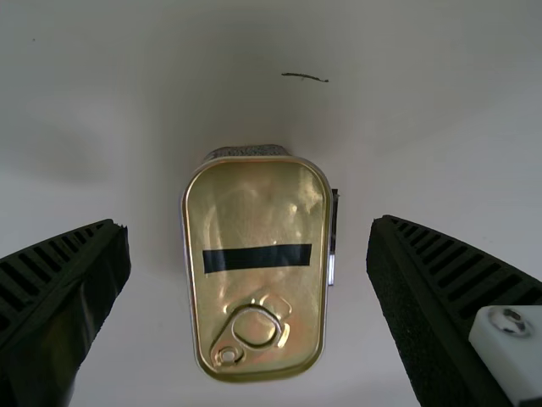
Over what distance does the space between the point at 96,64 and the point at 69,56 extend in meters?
0.011

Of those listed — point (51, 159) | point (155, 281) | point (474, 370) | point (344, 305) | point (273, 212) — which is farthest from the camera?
point (344, 305)

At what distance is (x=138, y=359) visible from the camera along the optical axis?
189mm

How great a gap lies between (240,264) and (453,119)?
13.6 cm

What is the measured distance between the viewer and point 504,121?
0.177 metres

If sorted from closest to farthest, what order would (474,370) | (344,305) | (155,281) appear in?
1. (474,370)
2. (155,281)
3. (344,305)

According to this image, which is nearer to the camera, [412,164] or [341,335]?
[412,164]

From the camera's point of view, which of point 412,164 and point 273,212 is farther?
point 412,164

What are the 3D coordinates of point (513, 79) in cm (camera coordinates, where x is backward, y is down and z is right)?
(-17.2, -6.2, 12.7)

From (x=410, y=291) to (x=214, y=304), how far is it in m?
0.072

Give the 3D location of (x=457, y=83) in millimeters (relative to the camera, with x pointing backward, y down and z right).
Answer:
(-168, -59, 96)

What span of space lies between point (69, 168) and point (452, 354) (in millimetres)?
165

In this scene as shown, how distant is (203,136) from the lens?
15.8cm

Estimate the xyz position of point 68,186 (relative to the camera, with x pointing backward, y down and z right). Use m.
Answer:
(-0.156, -0.006, -0.097)

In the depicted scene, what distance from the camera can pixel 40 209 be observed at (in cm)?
15.8

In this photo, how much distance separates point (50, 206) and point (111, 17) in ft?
0.300

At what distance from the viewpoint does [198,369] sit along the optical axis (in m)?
0.197

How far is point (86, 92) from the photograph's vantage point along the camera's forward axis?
0.479 feet

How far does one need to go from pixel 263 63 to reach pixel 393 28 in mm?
64

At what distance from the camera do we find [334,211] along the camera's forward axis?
0.584ft

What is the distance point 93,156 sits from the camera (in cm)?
15.4

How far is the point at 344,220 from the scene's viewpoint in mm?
181

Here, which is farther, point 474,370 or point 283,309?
point 283,309
